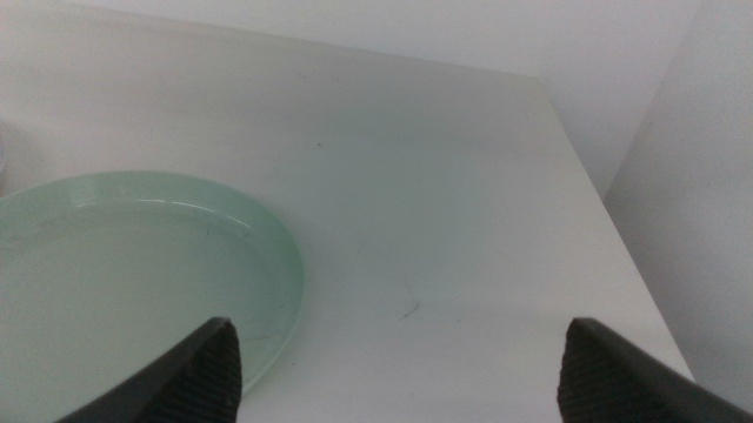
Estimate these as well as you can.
In a straight line, how far is the mint green bowl seen at (130, 282) from the fingertips?
A. 338 mm
B. 530 mm
C. 138 mm
D. 216 mm
D
